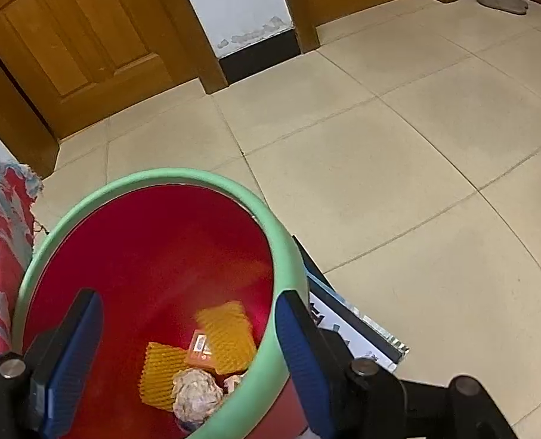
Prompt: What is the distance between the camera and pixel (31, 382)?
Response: approximately 6.5 cm

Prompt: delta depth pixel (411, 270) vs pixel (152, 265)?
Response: approximately 39.4 cm

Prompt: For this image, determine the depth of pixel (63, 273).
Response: approximately 29.8 cm

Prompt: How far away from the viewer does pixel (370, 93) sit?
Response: approximately 117.2 cm

